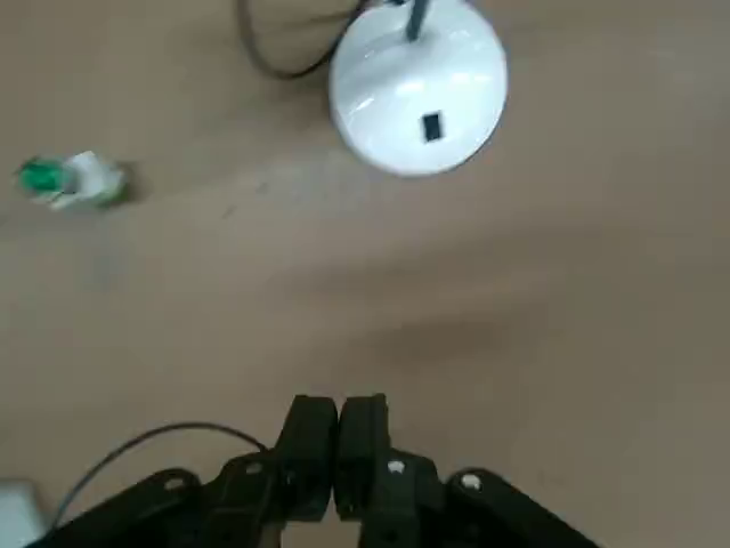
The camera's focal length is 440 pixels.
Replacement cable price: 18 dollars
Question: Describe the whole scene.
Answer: A black gripper with its fingers together points over a plain tan surface. A glossy white round base with a dark stem stands at the top, and a small, blurry green and white item lies on the left. Dark cables run along the top and the lower left, and part of a pale object shows in the bottom left corner.

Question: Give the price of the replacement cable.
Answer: The replacement cable costs 18 dollars.

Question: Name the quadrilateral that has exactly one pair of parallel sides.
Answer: A trapezoid (trapezium in British English)

Question: The disc at (432, 127) to the point at (64, 182), how far, in centimeters? Answer in a sentence.
Answer: I get 26.8 centimetres.

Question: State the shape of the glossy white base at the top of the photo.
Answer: The glossy white base is round.

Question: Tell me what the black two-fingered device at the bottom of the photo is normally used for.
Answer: Gripping and picking up objects

Question: I'm checking: the point at (64, 182) further than 53 centimetres from the camera? Yes or no?
Answer: No

Question: From where the camera stands, is the surface at (196, 391) or the disc at (432, 127) closer? Answer in a sentence.
Answer: That's the disc at (432, 127).

